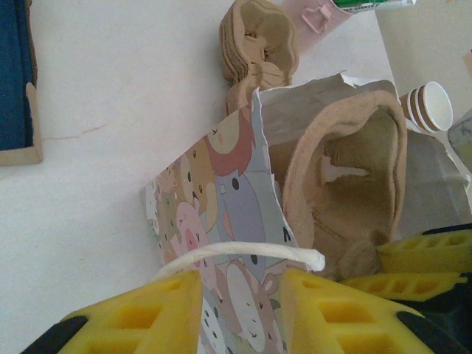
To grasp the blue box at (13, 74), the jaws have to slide left.
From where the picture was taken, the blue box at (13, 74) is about 29.0 centimetres away.
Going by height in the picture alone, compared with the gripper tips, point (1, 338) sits lower.
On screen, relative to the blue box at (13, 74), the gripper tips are lower.
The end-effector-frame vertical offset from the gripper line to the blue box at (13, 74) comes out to 4.0 centimetres up.
